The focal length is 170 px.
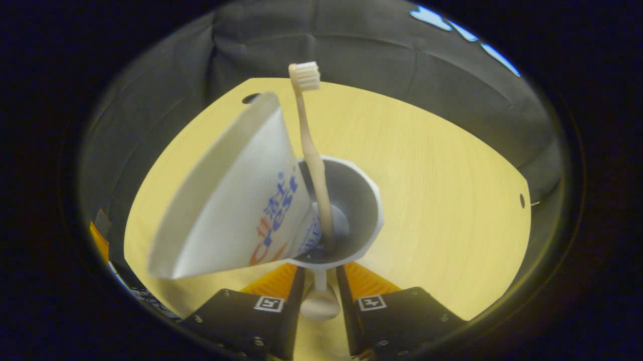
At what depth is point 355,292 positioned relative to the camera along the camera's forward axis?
76 mm

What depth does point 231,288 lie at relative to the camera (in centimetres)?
14.6

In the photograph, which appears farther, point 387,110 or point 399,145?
point 387,110

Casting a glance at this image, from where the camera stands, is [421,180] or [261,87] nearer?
[421,180]

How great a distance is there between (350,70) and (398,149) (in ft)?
1.079

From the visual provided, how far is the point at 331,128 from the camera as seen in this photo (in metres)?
0.267

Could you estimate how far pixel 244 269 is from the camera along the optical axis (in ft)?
0.529

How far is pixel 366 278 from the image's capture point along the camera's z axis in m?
0.094

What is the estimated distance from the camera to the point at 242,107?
0.305 m

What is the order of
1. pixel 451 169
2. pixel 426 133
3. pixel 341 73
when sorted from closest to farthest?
1. pixel 451 169
2. pixel 426 133
3. pixel 341 73

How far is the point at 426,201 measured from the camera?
20.4 centimetres

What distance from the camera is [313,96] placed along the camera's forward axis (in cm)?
31.9

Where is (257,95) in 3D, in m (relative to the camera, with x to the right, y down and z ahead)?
(-0.168, -0.263, 0.329)

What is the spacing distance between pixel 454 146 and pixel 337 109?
0.277m

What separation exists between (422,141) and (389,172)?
12.4 cm

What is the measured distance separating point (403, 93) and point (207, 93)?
0.694m

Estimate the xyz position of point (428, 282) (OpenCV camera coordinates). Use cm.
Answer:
(14.8, 15.5, 14.6)
